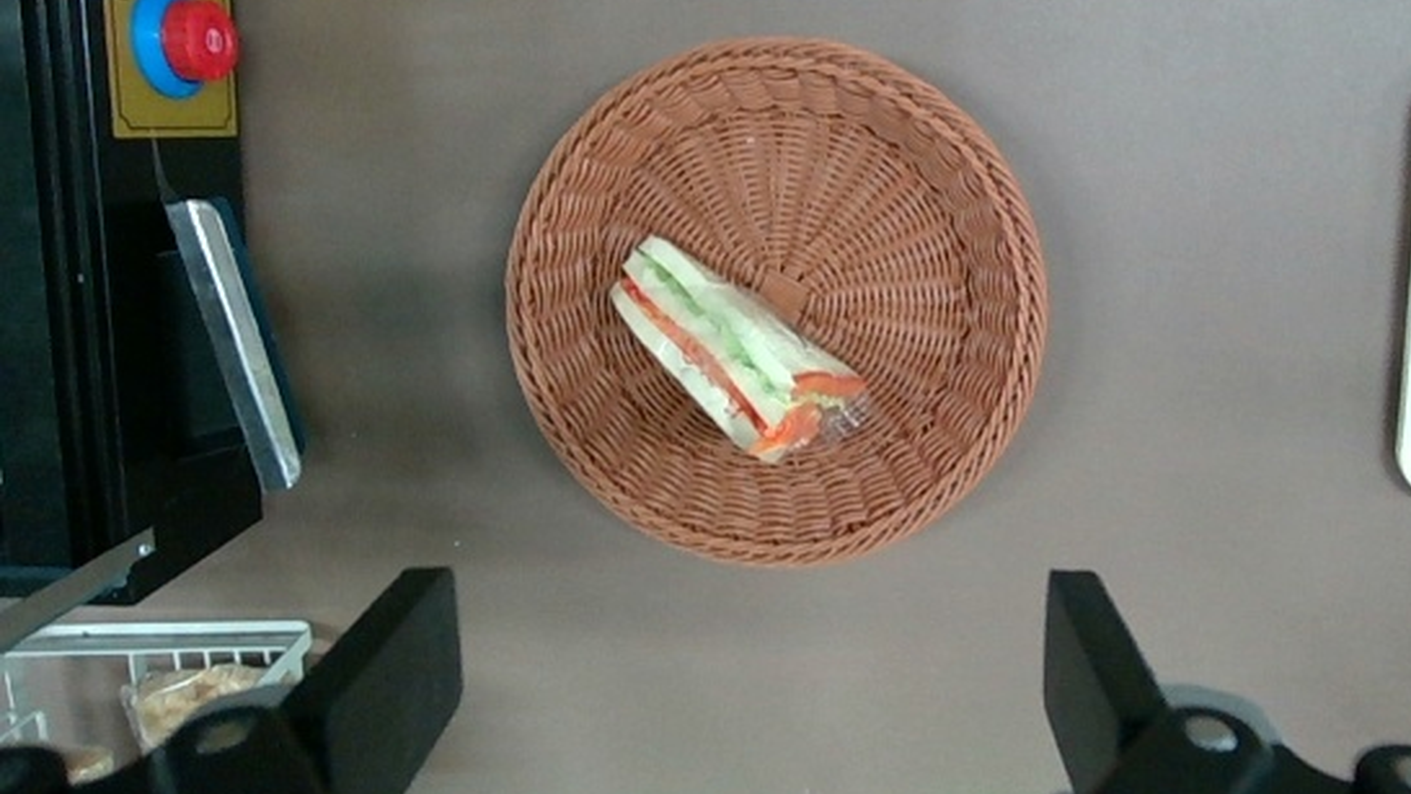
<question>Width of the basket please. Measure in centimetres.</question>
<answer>approx. 29.1 cm</answer>
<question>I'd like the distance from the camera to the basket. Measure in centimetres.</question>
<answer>approx. 56.4 cm</answer>
